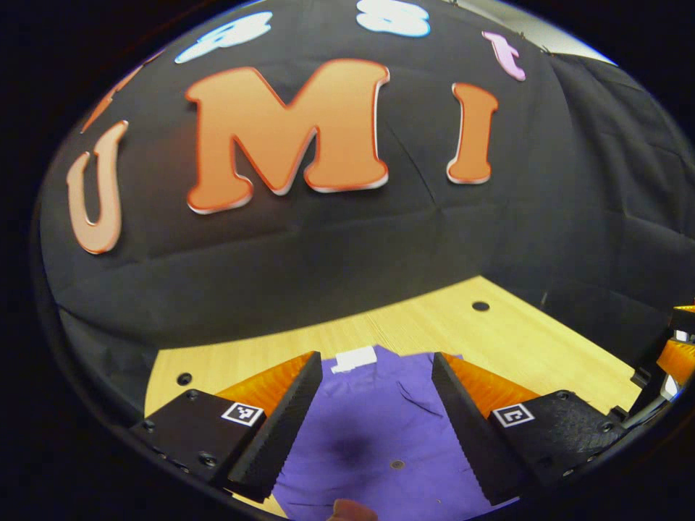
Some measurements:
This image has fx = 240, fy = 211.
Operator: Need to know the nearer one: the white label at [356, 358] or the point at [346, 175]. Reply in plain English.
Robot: The point at [346, 175] is closer.
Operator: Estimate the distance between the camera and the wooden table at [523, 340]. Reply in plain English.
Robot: 417mm from the camera.
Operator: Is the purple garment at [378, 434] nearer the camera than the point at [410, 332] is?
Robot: yes
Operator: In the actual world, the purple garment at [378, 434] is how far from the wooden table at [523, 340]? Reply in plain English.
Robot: Approximately 423mm.
